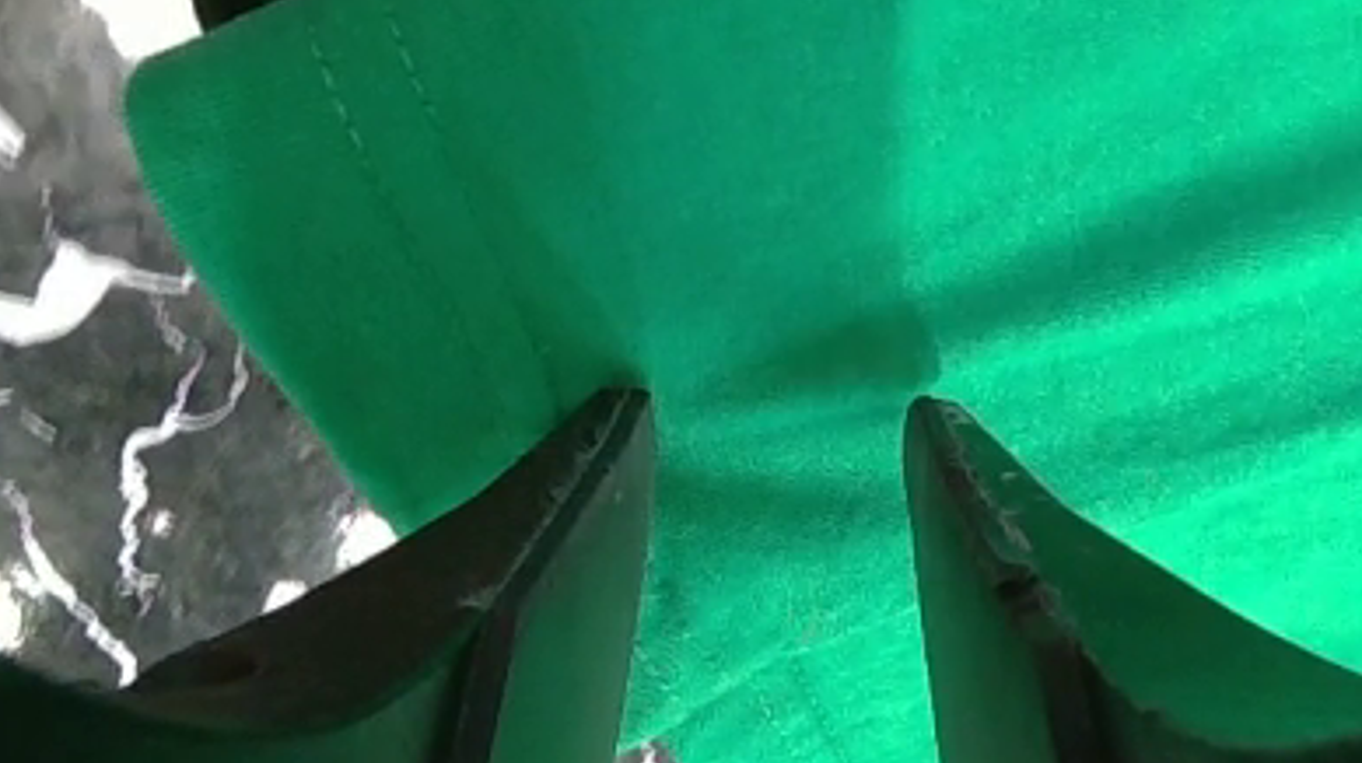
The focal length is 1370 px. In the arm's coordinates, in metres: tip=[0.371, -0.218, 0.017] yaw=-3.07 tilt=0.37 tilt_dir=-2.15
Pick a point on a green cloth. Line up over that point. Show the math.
Green cloth: pixel (1314, 71)
Going straight down, the gripper lands at: (766, 428)
Offset right in the picture ≈ 0.057 m
Offset up in the picture ≈ 0.038 m
Picture right, in the arm's axes = (cos(yaw), sin(yaw)) = (cos(-3.07), sin(-3.07)) = (-0.997, -0.072)
Picture up, in the arm's axes = (-sin(yaw), cos(yaw)) = (0.072, -0.997)
Move = offset right × picture right + offset up × picture up = 0.057 × (-0.997, -0.072) + 0.038 × (0.072, -0.997) = (-0.054, -0.042) m
Target = tip + move = (0.371, -0.218) + (-0.054, -0.042) = (0.317, -0.260) m
Length of the move = √((-0.054)² + (-0.042)²) = 0.068 m
Lined up to begin with (within 0.02 m)? 0.068 ≥ 0.02, so no
